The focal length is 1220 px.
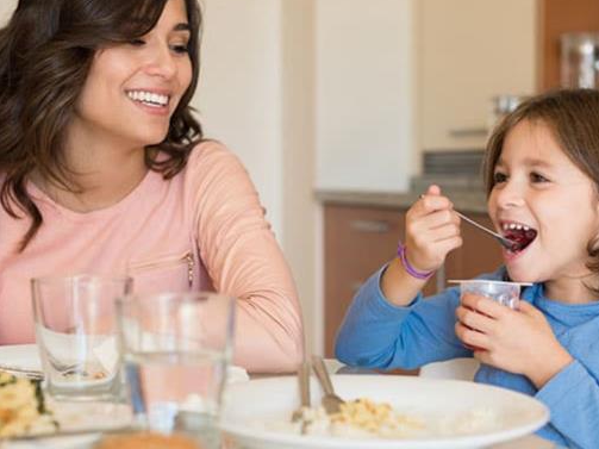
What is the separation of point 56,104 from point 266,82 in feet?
8.63

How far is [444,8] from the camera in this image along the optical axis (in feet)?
13.5

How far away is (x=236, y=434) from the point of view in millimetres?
802

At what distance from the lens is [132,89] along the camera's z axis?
181 cm

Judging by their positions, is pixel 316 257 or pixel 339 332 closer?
pixel 339 332

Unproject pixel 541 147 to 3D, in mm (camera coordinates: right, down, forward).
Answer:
(286, -91, 1443)

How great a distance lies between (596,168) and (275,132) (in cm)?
309

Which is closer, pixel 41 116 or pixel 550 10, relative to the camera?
pixel 41 116

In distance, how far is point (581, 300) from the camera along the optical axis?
1.47 meters

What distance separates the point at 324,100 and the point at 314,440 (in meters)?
3.52

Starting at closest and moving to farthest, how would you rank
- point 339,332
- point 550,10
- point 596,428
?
point 596,428, point 339,332, point 550,10

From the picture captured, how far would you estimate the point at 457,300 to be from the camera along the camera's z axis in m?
1.59

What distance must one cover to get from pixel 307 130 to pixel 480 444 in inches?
140

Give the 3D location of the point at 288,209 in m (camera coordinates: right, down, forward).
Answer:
(-0.04, -0.06, 4.45)

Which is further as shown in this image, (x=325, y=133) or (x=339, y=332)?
(x=325, y=133)

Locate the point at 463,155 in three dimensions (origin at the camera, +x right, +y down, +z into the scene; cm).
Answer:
(54, -23, 402)

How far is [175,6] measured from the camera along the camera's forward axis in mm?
1836

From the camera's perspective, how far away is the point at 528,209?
143 cm

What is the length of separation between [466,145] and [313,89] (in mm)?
578

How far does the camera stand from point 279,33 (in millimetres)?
4425

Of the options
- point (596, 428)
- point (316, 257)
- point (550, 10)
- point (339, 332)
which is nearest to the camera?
point (596, 428)

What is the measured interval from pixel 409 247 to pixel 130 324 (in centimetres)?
72

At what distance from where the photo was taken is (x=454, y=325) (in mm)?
1596
